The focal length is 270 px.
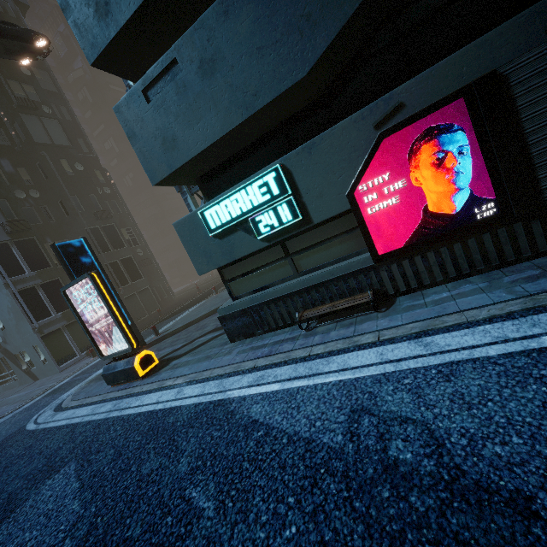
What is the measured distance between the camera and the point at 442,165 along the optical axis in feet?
15.1

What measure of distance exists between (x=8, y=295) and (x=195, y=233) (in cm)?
1645

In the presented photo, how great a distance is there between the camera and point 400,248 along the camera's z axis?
203 inches

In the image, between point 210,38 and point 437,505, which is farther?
point 210,38

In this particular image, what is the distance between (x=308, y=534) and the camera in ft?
7.24

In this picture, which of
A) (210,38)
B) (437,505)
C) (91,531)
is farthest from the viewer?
(210,38)

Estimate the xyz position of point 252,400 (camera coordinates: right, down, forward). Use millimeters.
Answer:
(-338, 2048, 4414)

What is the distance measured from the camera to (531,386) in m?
2.54

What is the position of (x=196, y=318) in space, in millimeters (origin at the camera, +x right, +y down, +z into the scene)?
(-3780, 2193, 13367)

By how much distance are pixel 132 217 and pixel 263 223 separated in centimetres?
2571

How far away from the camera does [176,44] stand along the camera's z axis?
555 centimetres

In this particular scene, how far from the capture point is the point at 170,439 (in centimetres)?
440

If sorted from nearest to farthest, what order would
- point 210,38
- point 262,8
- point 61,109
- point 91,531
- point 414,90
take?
point 91,531 < point 414,90 < point 262,8 < point 210,38 < point 61,109

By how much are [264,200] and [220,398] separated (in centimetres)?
397

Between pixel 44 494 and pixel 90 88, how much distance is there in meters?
62.0

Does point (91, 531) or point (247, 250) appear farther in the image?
point (247, 250)

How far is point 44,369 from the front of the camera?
17109mm

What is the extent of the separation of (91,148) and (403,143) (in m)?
29.3

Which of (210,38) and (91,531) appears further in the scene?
(210,38)

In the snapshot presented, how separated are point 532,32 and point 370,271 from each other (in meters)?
4.08

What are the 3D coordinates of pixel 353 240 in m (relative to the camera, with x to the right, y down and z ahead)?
(1.71, -0.70, 5.86)

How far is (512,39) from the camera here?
3883 mm

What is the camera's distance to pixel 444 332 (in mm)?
3926
